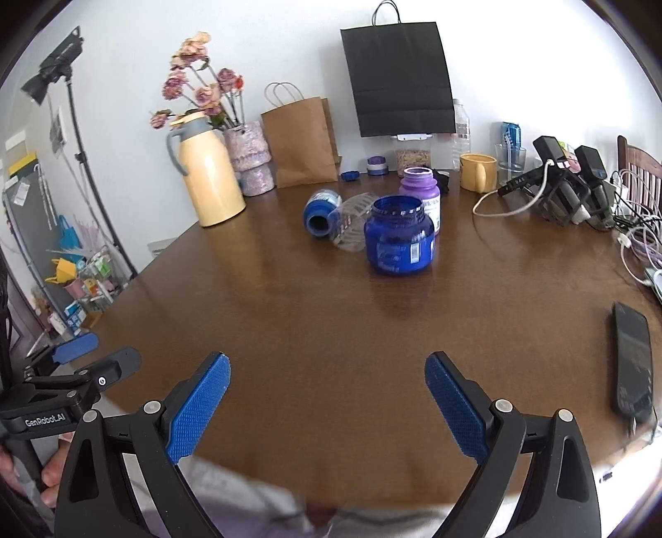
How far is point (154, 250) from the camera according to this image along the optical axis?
3.957ft

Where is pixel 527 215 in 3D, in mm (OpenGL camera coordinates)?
(386, 126, -370)

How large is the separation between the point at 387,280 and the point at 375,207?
8.9 cm

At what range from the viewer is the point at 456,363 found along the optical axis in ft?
0.639

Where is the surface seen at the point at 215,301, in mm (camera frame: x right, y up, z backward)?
(-161, -30, -342)

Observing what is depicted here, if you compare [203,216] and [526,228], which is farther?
[203,216]

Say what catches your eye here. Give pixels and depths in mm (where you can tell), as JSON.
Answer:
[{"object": "small blue jar", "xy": [320, 213], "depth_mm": 387}, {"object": "clear ribbed cup", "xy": [352, 228]}]

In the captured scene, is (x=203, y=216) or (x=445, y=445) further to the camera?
(x=203, y=216)

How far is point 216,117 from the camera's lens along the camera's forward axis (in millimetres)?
581

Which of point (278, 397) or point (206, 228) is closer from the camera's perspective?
point (278, 397)

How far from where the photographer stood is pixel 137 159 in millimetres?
863

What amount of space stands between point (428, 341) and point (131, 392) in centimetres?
34.8

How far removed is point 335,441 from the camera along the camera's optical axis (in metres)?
0.165

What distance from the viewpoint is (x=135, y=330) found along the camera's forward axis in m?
0.323

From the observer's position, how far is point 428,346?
0.710 feet

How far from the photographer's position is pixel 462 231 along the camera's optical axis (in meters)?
0.362

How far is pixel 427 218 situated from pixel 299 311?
7.29 inches

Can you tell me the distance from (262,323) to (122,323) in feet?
1.000
